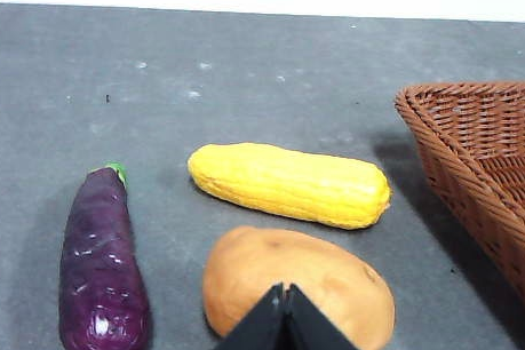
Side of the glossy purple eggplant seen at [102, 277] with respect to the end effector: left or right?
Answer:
left
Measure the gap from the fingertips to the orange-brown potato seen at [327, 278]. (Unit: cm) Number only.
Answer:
9.7
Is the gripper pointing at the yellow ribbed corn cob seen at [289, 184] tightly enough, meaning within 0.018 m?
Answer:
no
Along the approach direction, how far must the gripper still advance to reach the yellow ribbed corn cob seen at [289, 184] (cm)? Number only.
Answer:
19.6
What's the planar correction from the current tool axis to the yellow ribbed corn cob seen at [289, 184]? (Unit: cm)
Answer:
right 0.4, down 3.7
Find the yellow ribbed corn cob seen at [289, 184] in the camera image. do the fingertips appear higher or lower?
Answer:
lower
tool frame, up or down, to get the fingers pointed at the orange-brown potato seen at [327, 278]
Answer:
down
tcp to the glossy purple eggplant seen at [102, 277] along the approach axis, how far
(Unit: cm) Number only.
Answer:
9.9
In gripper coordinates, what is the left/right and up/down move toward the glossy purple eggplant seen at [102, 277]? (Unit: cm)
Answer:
left 8.4, down 4.8
